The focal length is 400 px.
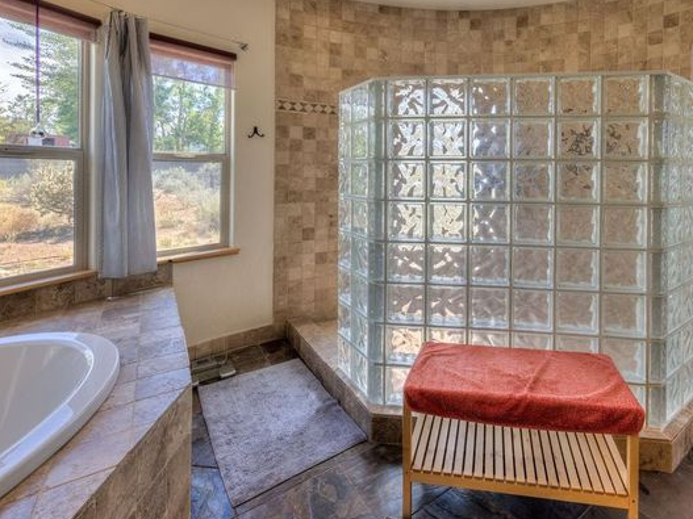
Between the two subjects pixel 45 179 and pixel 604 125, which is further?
pixel 45 179

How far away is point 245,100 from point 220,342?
5.09 ft

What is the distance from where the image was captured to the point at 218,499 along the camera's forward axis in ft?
5.07

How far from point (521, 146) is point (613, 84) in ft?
1.38

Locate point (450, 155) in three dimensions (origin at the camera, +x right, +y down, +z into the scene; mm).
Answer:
(439, -441, 1607)

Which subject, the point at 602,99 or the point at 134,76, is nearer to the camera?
the point at 602,99

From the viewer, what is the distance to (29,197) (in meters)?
1.90

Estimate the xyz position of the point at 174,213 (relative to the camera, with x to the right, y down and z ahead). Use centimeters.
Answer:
(-103, -29, 244)

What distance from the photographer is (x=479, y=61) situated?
283cm

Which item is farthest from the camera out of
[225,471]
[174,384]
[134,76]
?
[134,76]

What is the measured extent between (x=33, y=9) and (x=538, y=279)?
2.45m

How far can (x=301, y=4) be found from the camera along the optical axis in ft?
8.42

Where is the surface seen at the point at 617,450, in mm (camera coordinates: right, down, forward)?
(1001, 691, 1478)

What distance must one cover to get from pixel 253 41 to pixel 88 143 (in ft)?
3.77

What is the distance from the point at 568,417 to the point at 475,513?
1.72 feet

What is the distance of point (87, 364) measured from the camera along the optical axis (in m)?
1.43

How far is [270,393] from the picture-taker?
222cm

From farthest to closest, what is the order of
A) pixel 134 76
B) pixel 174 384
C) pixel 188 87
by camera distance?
pixel 188 87
pixel 134 76
pixel 174 384

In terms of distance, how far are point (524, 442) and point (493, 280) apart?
61cm

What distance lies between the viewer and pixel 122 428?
3.60 feet

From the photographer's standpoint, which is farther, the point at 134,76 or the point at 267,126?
the point at 267,126

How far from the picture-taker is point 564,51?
2.60 m

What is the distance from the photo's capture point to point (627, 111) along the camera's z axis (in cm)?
147
